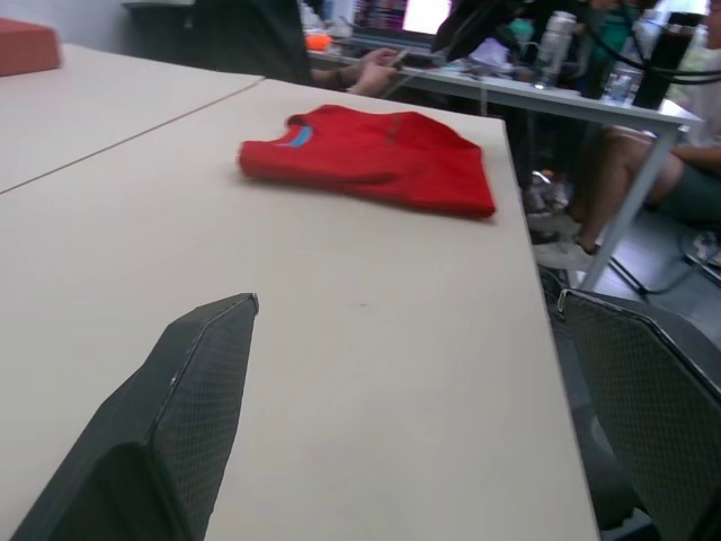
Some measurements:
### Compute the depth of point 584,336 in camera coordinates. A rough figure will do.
92 mm.

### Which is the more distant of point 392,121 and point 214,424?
Point 392,121.

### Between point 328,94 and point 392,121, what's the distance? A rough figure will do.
227 mm.

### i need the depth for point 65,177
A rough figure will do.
343 mm.

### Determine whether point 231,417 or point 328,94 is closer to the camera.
Point 231,417.

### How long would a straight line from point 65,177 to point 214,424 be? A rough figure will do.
352 mm.

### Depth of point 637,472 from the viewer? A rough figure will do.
74 mm.

